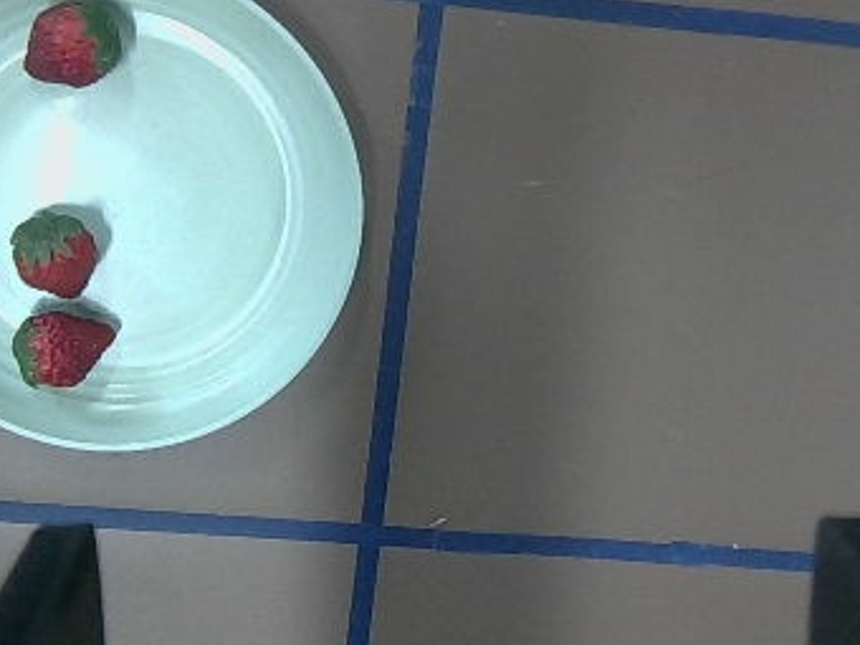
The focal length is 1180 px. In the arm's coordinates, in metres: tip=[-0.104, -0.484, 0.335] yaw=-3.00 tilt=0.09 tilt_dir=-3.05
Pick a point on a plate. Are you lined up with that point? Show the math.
Plate: pixel (226, 198)
Going straight down, the gripper lands at: (343, 188)
Offset right in the picture ≈ -0.047 m
Offset up in the picture ≈ -0.004 m
Picture right, in the arm's axes = (cos(yaw), sin(yaw)) = (cos(-3.00), sin(-3.00)) = (-0.990, -0.141)
Picture up, in the arm's axes = (-sin(yaw), cos(yaw)) = (0.141, -0.990)
Move = offset right × picture right + offset up × picture up = -0.047 × (-0.990, -0.141) + (-0.004) × (0.141, -0.990) = (0.046, 0.011) m
New position = tip + move = (-0.104, -0.484) + (0.046, 0.011) = (-0.058, -0.473) m
Length of the move = √(0.046² + 0.011²) = 0.047 m
Lined up (within 0.02 m)? 0.047 ≥ 0.02, so no
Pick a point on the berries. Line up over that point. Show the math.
Berries: pixel (56, 251)
Going straight down, the gripper lands at: (343, 188)
Offset right in the picture ≈ -0.112 m
Offset up in the picture ≈ -0.020 m
Picture right, in the arm's axes = (cos(yaw), sin(yaw)) = (cos(-3.00), sin(-3.00)) = (-0.990, -0.141)
Picture up, in the arm's axes = (-sin(yaw), cos(yaw)) = (0.141, -0.990)
Move = offset right × picture right + offset up × picture up = -0.112 × (-0.990, -0.141) + (-0.020) × (0.141, -0.990) = (0.108, 0.036) m
New position = tip + move = (-0.104, -0.484) + (0.108, 0.036) = (0.004, -0.448) m
Length of the move = √(0.108² + 0.036²) = 0.114 m
Lined up to begin with (within 0.02 m)? 0.114 ≥ 0.02, so no
